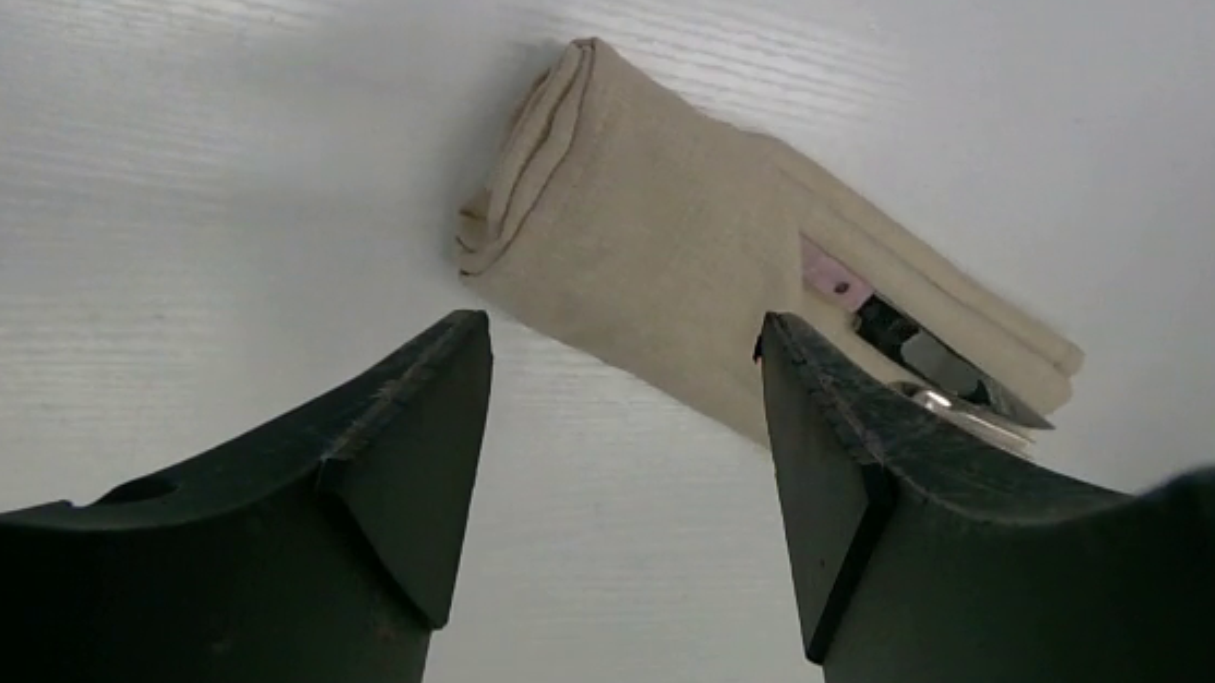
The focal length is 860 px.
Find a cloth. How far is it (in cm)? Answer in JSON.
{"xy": [635, 228], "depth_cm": 26.1}
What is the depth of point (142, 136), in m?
0.235
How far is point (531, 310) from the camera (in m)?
0.261
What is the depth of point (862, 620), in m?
0.084
